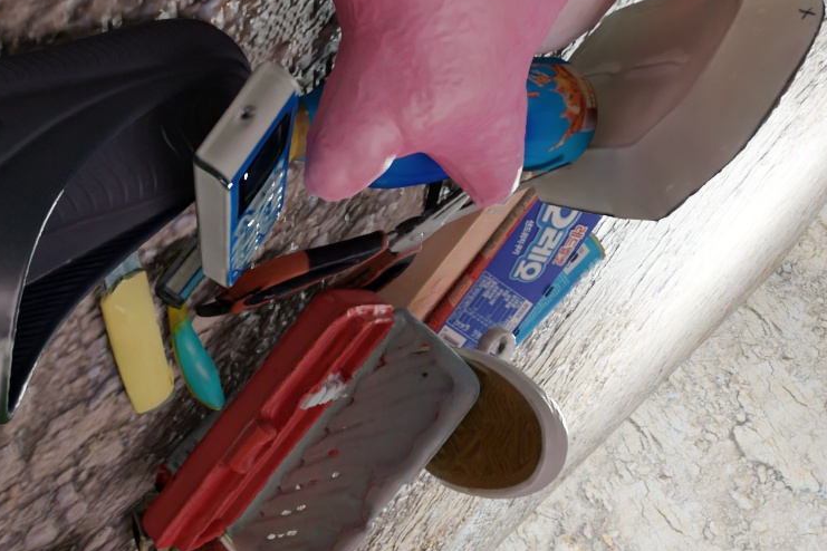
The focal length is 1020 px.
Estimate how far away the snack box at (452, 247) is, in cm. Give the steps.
Edge pixels: (524, 189), (417, 317)
True span parallel to the image plane ~ 12.0 cm
Apparent span = sqrt((524 - 417)**2 + (317 - 189)**2) = 167 px
Distance from the camera = focal length * true span / apparent span = 1020 * 12.0 / 167 = 73.3 cm
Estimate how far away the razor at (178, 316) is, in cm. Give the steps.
Edge pixels: (187, 243), (215, 410)
True span parallel to the image plane ~ 8.9 cm
Apparent span = sqrt((215 - 187)**2 + (410 - 243)**2) = 169 px
Distance from the camera = focal length * true span / apparent span = 1020 * 8.9 / 169 = 53.7 cm
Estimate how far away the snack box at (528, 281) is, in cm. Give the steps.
Edge pixels: (583, 213), (455, 346)
True span parallel to the image plane ~ 14.2 cm
Apparent span = sqrt((583 - 455)**2 + (346 - 213)**2) = 185 px
Distance from the camera = focal length * true span / apparent span = 1020 * 14.2 / 185 = 78.3 cm
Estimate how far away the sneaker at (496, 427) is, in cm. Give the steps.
Edge pixels: (497, 326), (497, 498)
True span parallel to the image plane ~ 11.6 cm
Apparent span = 498 - 326 = 172 px
Distance from the camera = focal length * true span / apparent span = 1020 * 11.6 / 172 = 68.8 cm
